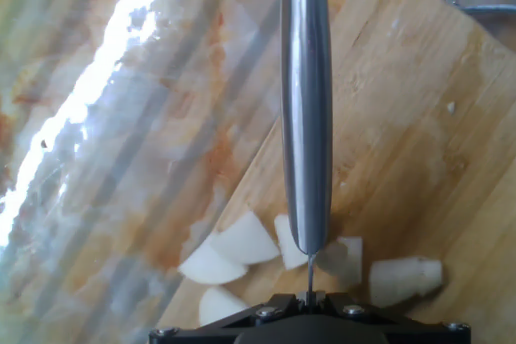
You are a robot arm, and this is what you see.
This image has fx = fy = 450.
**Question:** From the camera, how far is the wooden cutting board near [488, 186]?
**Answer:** roughly 280 mm

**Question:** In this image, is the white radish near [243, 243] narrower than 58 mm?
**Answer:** yes

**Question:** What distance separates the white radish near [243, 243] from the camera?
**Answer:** roughly 286 mm

